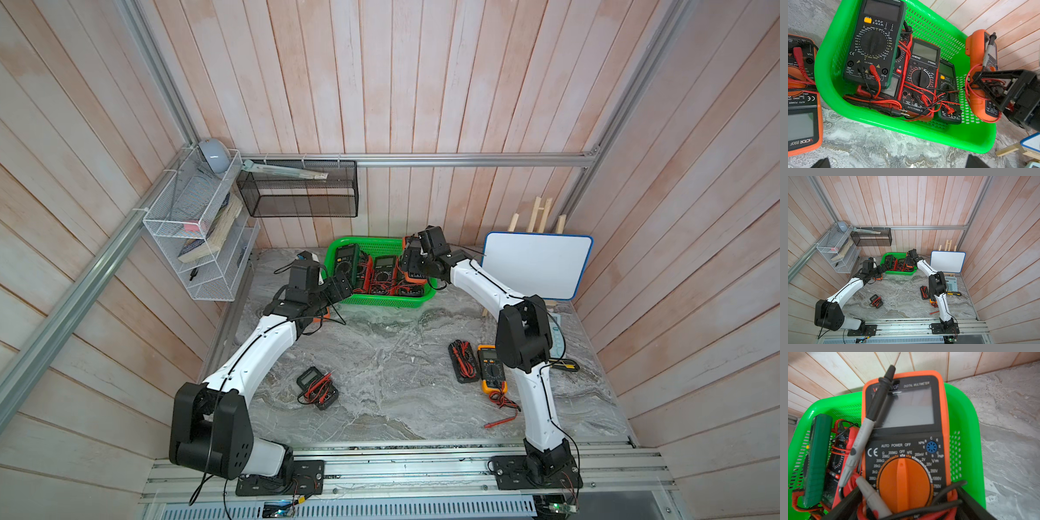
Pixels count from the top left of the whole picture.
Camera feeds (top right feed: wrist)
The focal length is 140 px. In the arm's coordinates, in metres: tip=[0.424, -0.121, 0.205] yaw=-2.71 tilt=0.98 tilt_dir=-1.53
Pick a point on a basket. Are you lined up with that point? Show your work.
Basket: at (918, 134)
Spot straight below the gripper: (844, 154)
Error right in the image ≈ 0.086 m
Error up in the image ≈ 0.025 m
Image right, in the arm's axes = (cos(yaw), sin(yaw)) = (cos(-2.71), sin(-2.71)) = (-0.908, -0.418)
Image up, in the arm's axes = (-sin(yaw), cos(yaw)) = (0.418, -0.908)
Move = error right × image right + error up × image up = 0.086 × (-0.908, -0.418) + 0.025 × (0.418, -0.908) = (-0.068, -0.059) m
Target = tip + move = (0.424, -0.121) + (-0.068, -0.059) = (0.356, -0.180) m
Distance to move = √((-0.068)² + (-0.059)²) = 0.090 m
Lined up (within 0.02 m)? 0.090 ≥ 0.02, so no
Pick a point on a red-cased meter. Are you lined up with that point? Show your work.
Red-cased meter: at (920, 74)
Spot straight below the gripper: (844, 154)
Error right in the image ≈ 0.135 m
Error up in the image ≈ 0.150 m
Image right, in the arm's axes = (cos(yaw), sin(yaw)) = (cos(-2.71), sin(-2.71)) = (-0.908, -0.418)
Image up, in the arm's axes = (-sin(yaw), cos(yaw)) = (0.418, -0.908)
Move = error right × image right + error up × image up = 0.135 × (-0.908, -0.418) + 0.150 × (0.418, -0.908) = (-0.060, -0.193) m
Target = tip + move = (0.424, -0.121) + (-0.060, -0.193) = (0.364, -0.314) m
Distance to move = √((-0.060)² + (-0.193)²) = 0.202 m
Lined up (within 0.02 m)? 0.202 ≥ 0.02, so no
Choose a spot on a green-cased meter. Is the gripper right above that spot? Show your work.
Green-cased meter: at (874, 38)
Spot straight below the gripper: (844, 154)
Error right in the image ≈ 0.009 m
Error up in the image ≈ 0.164 m
Image right, in the arm's axes = (cos(yaw), sin(yaw)) = (cos(-2.71), sin(-2.71)) = (-0.908, -0.418)
Image up, in the arm's axes = (-sin(yaw), cos(yaw)) = (0.418, -0.908)
Move = error right × image right + error up × image up = 0.009 × (-0.908, -0.418) + 0.164 × (0.418, -0.908) = (0.060, -0.153) m
Target = tip + move = (0.424, -0.121) + (0.060, -0.153) = (0.484, -0.274) m
Distance to move = √(0.060² + (-0.153)²) = 0.164 m
Lined up (within 0.02 m)? 0.164 ≥ 0.02, so no
